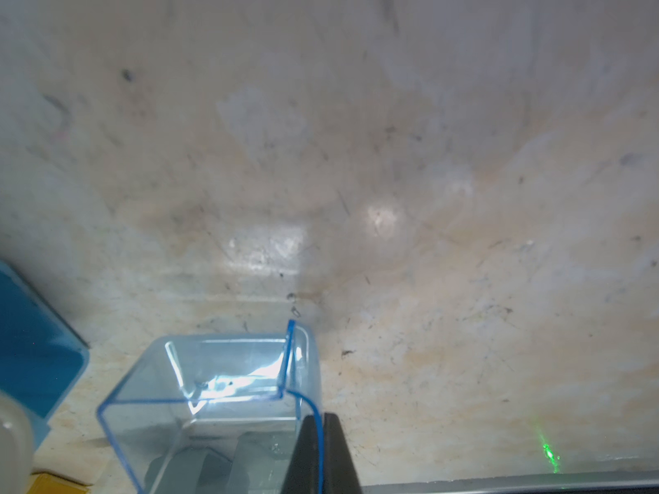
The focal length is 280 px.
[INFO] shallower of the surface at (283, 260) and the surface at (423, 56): surface at (423, 56)
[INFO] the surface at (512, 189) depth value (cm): 7.0
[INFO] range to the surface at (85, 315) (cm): 10.6
